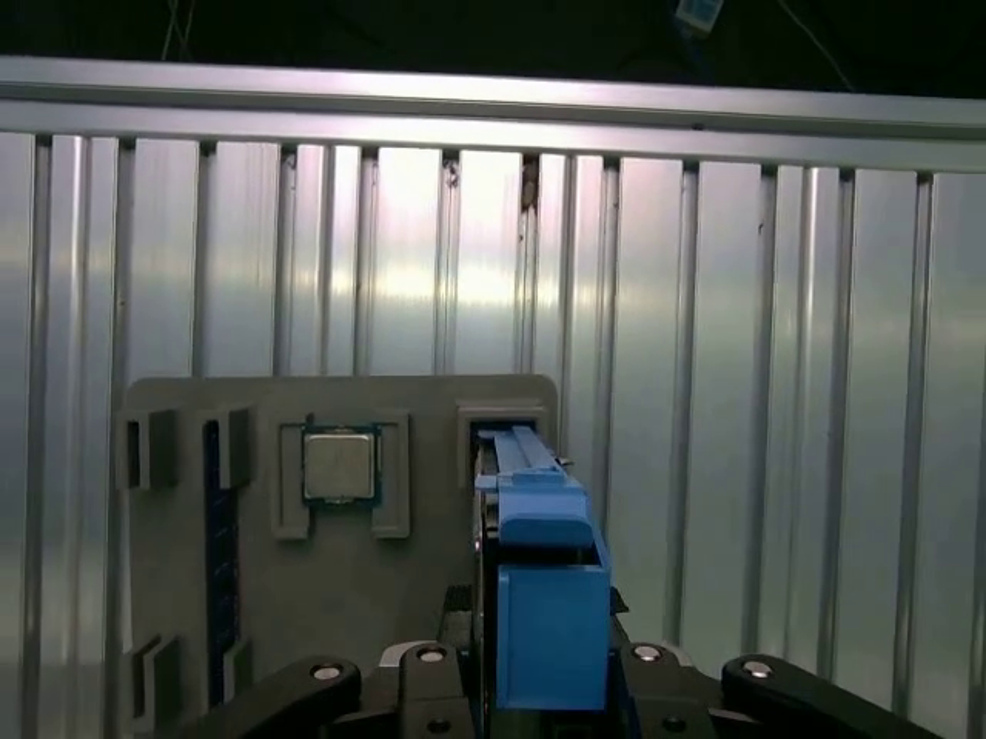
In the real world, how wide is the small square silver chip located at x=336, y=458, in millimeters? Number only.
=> 32
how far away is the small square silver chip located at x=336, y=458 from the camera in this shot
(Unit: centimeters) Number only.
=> 28.2
